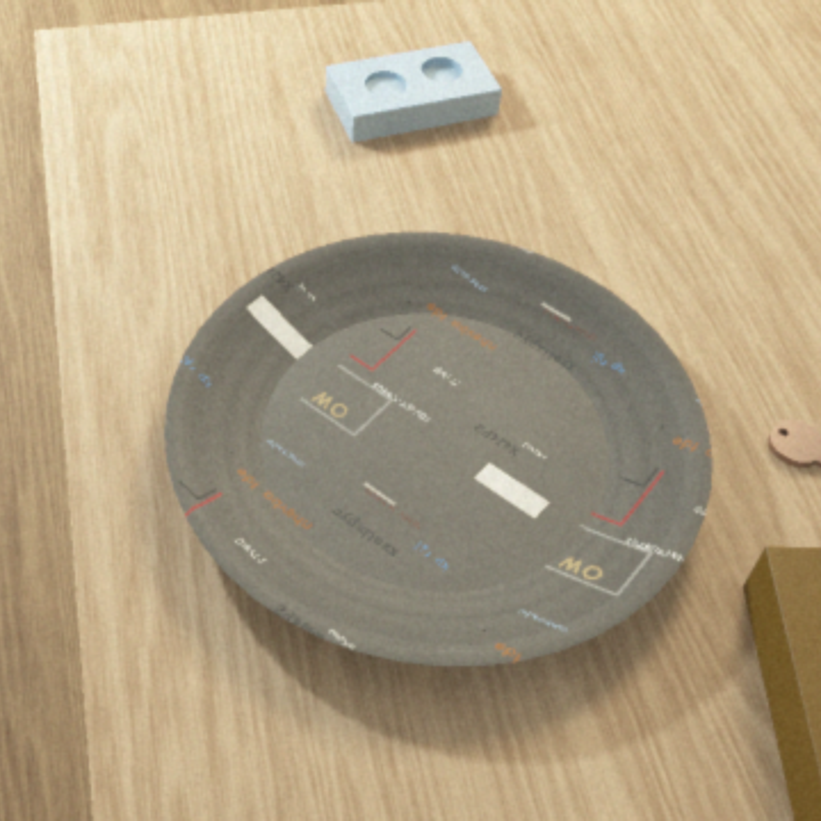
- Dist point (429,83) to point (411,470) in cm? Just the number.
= 21.6
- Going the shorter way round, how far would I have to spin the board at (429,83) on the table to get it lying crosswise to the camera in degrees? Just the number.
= 20
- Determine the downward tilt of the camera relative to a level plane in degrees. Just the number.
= 51
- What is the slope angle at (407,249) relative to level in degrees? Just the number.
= 26
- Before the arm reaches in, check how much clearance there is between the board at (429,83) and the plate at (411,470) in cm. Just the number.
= 7.8
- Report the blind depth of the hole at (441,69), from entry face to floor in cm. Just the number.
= 0.5
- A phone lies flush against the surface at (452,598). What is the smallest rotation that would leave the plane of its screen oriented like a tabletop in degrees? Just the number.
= 18
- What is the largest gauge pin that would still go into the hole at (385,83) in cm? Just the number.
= 2.0
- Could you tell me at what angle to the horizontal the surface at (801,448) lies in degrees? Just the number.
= 1
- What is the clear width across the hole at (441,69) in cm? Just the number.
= 2.0
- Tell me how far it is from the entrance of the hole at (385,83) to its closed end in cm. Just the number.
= 0.4
